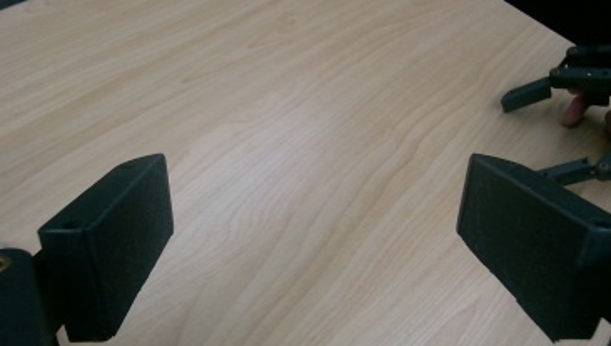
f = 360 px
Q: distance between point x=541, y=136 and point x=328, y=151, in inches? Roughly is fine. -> Best guess: 8 inches.
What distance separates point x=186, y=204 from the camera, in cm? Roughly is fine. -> Close to 27 centimeters.
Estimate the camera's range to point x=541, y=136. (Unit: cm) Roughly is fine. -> 36 centimeters or so.
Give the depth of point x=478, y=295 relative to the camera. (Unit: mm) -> I'd say 263 millimeters.
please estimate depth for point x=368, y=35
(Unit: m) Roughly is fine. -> Close to 0.40 meters.
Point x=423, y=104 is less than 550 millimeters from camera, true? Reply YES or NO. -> YES
